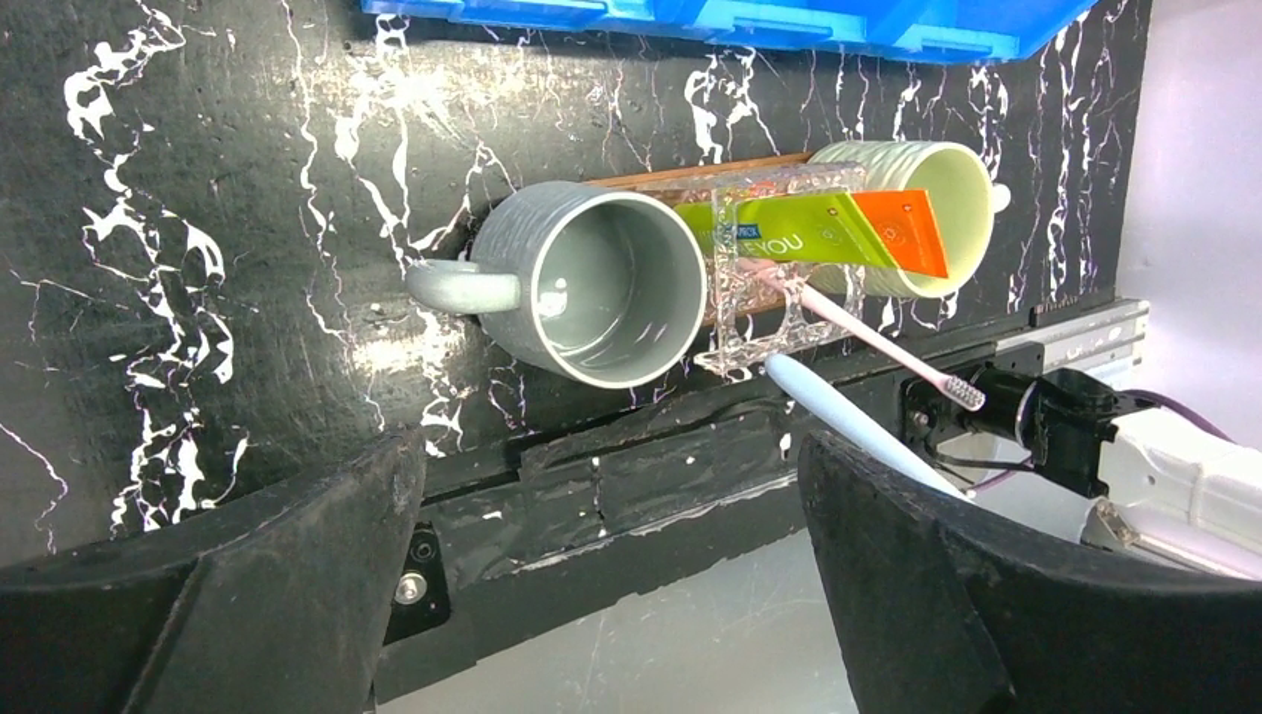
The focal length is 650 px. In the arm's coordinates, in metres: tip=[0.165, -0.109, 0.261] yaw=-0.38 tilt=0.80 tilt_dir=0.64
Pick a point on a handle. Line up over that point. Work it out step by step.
Handle: pixel (453, 289)
Going straight down, the gripper lands at: (407, 308)
Offset right in the image ~ 0.001 m
Offset up in the image ~ 0.021 m
Image right, in the arm's axes = (cos(yaw), sin(yaw)) = (cos(-0.38), sin(-0.38)) = (0.929, -0.371)
Image up, in the arm's axes = (-sin(yaw), cos(yaw)) = (0.371, 0.929)
Move = offset right * image right + offset up * image up = 0.001 * (0.929, -0.371) + 0.021 * (0.371, 0.929) = (0.009, 0.019) m
Target = tip + move = (0.165, -0.109) + (0.009, 0.019) = (0.174, -0.090) m
Length of the move = sqrt(0.009**2 + 0.019**2) = 0.021 m
Lined up before moving (within 0.02 m)? 0.021 >= 0.02, so no
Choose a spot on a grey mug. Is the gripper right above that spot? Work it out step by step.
Grey mug: pixel (581, 278)
Going straight down, the gripper lands at: (407, 308)
Offset right in the image ~ 0.097 m
Offset up in the image ~ 0.014 m
Image right, in the arm's axes = (cos(yaw), sin(yaw)) = (cos(-0.38), sin(-0.38)) = (0.929, -0.371)
Image up, in the arm's axes = (-sin(yaw), cos(yaw)) = (0.371, 0.929)
Move = offset right * image right + offset up * image up = 0.097 * (0.929, -0.371) + 0.014 * (0.371, 0.929) = (0.095, -0.023) m
Target = tip + move = (0.165, -0.109) + (0.095, -0.023) = (0.260, -0.132) m
Length of the move = sqrt(0.095**2 + (-0.023)**2) = 0.098 m
Lined up (within 0.02 m)? 0.098 >= 0.02, so no
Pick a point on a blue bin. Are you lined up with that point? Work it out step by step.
Blue bin: pixel (917, 30)
Going straight down, the gripper lands at: (407, 308)
Offset right in the image ~ 0.320 m
Offset up in the image ~ 0.169 m
Image right, in the arm's axes = (cos(yaw), sin(yaw)) = (cos(-0.38), sin(-0.38)) = (0.929, -0.371)
Image up, in the arm's axes = (-sin(yaw), cos(yaw)) = (0.371, 0.929)
Move = offset right * image right + offset up * image up = 0.320 * (0.929, -0.371) + 0.169 * (0.371, 0.929) = (0.360, 0.038) m
Target = tip + move = (0.165, -0.109) + (0.360, 0.038) = (0.525, -0.071) m
Length of the move = sqrt(0.360**2 + 0.038**2) = 0.362 m
Lined up (within 0.02 m)? 0.362 >= 0.02, so no
